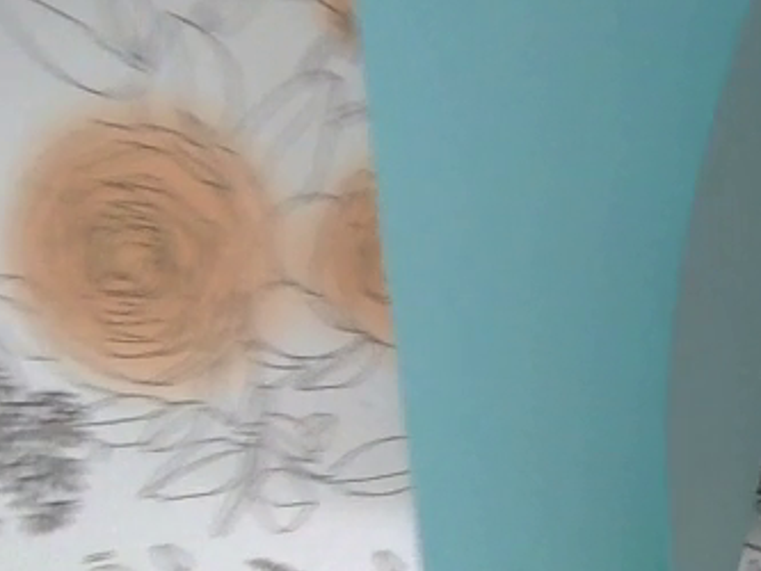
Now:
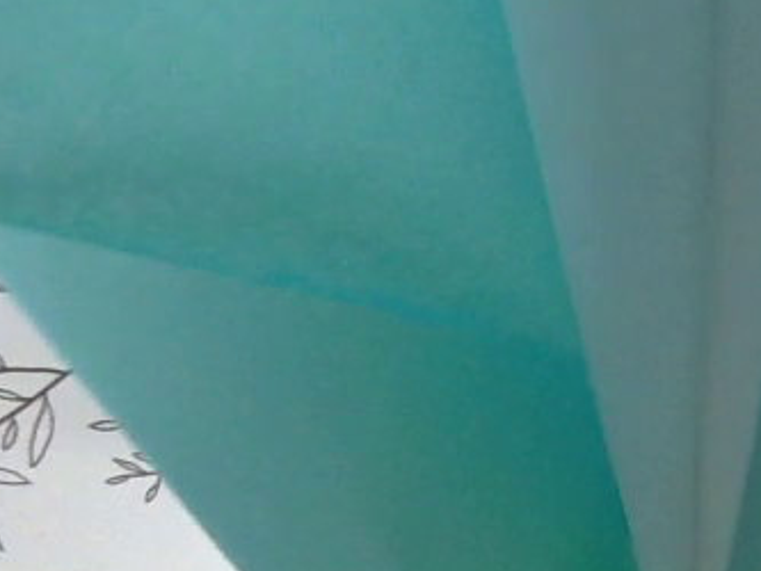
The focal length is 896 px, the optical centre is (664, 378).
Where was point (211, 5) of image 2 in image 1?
out of view
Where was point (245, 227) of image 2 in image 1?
out of view
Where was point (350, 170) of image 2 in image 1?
out of view
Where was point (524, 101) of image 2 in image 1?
out of view
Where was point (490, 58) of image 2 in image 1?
out of view
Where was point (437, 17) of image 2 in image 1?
out of view
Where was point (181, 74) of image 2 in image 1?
out of view
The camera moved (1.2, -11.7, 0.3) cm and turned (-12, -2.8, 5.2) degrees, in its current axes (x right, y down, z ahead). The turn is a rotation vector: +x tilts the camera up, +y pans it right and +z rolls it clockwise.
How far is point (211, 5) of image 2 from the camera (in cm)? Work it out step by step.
In image 1: out of view, so can't triangulate
Depth ≈ 8.0 cm
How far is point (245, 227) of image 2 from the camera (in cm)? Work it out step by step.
In image 1: out of view, so can't triangulate
Depth ≈ 8.6 cm
